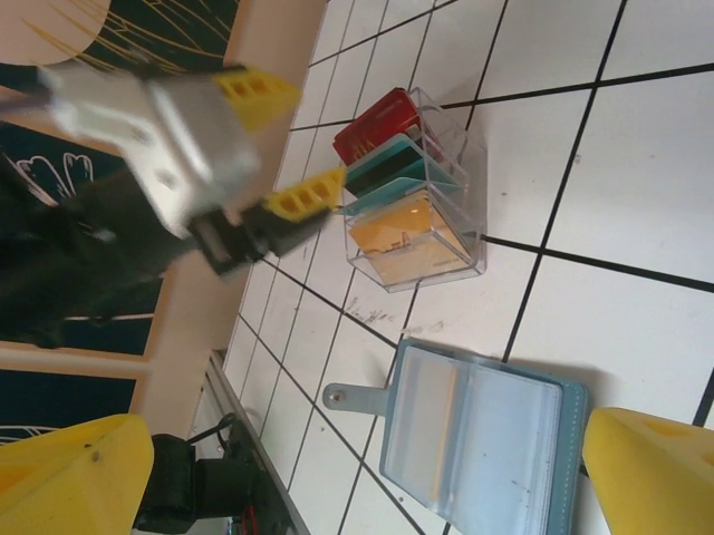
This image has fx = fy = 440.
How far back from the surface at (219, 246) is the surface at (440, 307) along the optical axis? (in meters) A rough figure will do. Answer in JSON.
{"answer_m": 0.09}
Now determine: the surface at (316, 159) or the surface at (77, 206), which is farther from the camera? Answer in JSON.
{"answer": "surface at (316, 159)"}
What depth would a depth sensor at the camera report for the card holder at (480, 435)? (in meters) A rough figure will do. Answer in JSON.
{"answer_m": 0.25}
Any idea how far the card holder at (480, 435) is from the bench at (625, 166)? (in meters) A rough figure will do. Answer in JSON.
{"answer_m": 0.17}
